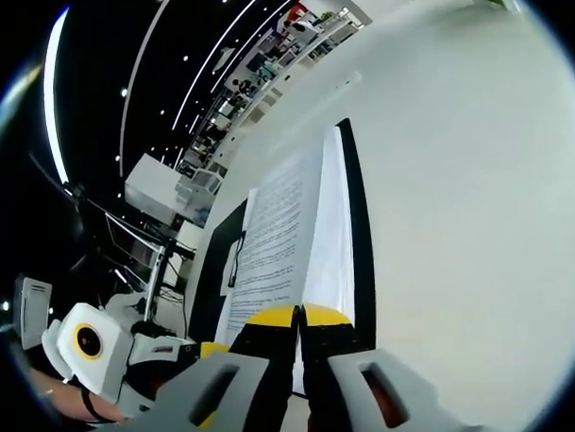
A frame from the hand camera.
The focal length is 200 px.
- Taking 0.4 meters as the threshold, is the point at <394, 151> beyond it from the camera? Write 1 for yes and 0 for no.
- 0
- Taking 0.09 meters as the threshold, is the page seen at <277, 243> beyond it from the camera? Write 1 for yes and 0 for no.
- 1
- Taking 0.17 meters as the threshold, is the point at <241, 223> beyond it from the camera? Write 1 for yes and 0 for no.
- 1
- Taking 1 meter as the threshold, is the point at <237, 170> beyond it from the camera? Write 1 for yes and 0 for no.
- 0
